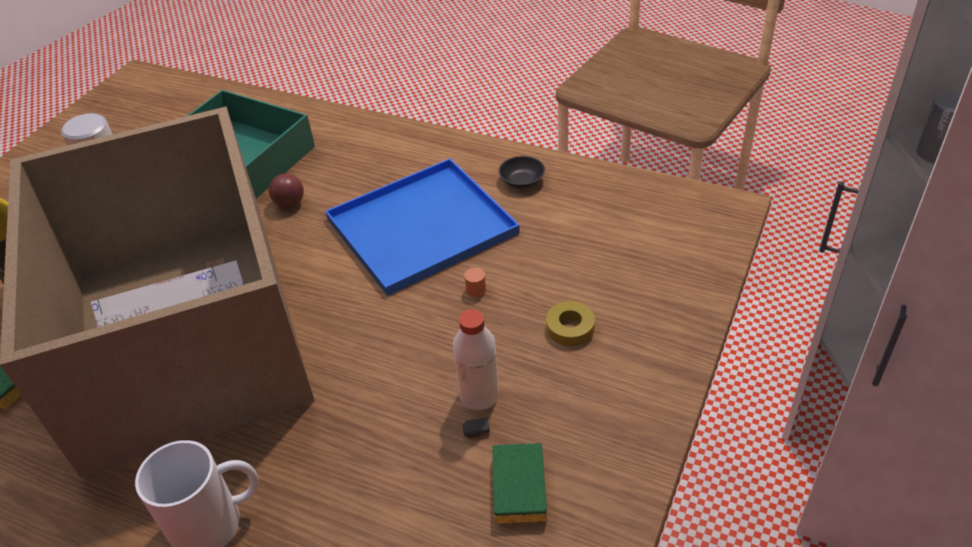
Identify the one closer to the camera: the surface at [344, 147] or the mug seen at [199, 510].
=> mug seen at [199, 510]
Estimate how far from the lens the tray seen at [421, 225] is. Answer in m. Just the number.
=> 1.37
Who's farther from the camera here, the surface at [657, 265] or the bottle seen at [475, 362]?
=> surface at [657, 265]
Determine whether the surface at [844, 451] is positioned at a distance of less than 3 meters from the camera. Write 1 for yes and 0 for no.
=> 1
From the camera, how far is the surface at [140, 114] in m? Just the number.
=> 1.66
